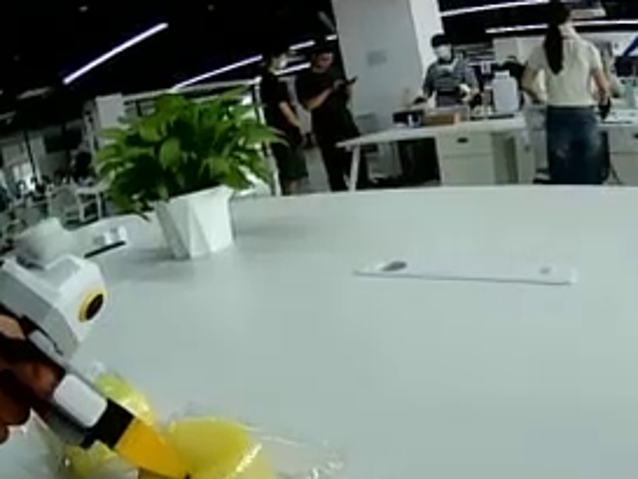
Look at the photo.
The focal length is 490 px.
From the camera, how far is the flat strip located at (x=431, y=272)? Approximately 66.3 centimeters.
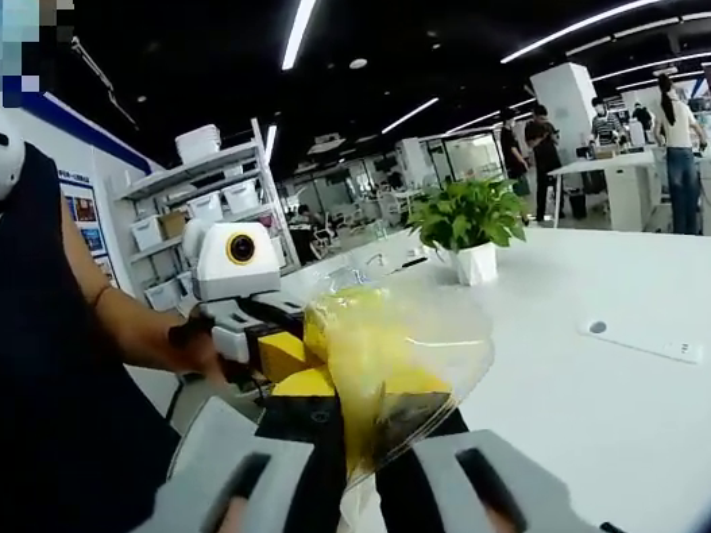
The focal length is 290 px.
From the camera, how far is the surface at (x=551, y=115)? Approximately 373.6 centimeters.
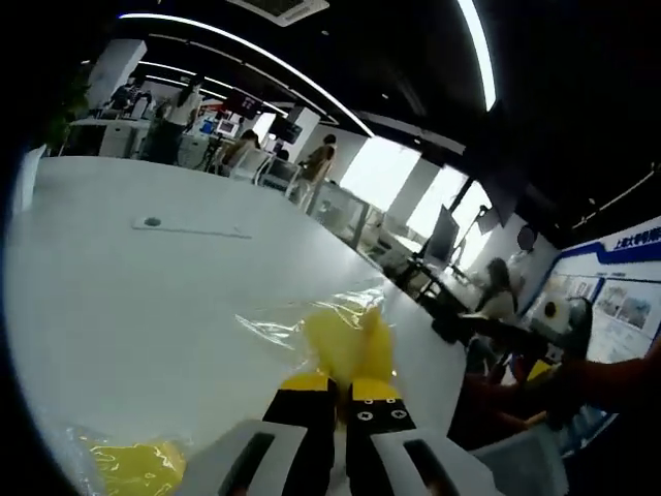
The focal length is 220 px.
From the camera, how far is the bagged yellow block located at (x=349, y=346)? Approximately 10.2 centimeters.
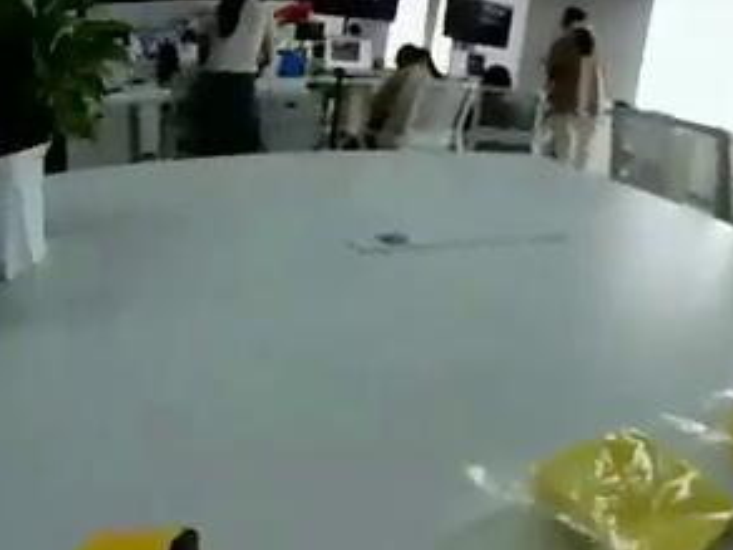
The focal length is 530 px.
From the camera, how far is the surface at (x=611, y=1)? Approximately 470.6 centimeters.
